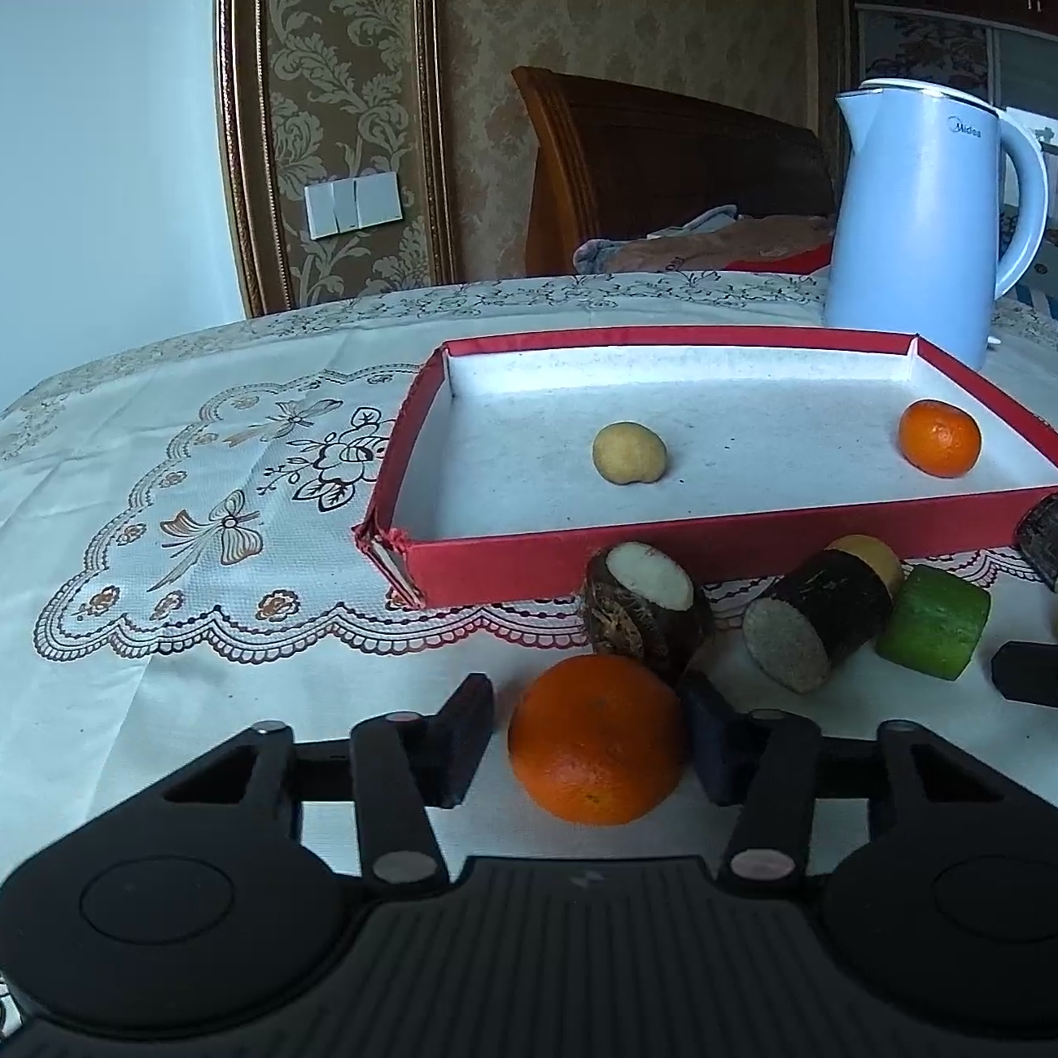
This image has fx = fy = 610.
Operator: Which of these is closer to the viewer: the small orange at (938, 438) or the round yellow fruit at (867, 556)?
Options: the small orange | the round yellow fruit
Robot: the round yellow fruit
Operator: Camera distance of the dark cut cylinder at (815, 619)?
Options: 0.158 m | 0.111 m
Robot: 0.158 m
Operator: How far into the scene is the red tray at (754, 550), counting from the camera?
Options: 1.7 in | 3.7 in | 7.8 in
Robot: 7.8 in
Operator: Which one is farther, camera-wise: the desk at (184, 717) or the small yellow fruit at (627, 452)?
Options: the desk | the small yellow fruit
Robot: the small yellow fruit
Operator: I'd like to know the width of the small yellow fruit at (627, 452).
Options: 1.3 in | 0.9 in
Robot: 1.3 in
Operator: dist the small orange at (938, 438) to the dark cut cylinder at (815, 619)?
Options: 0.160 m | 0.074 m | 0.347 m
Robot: 0.160 m
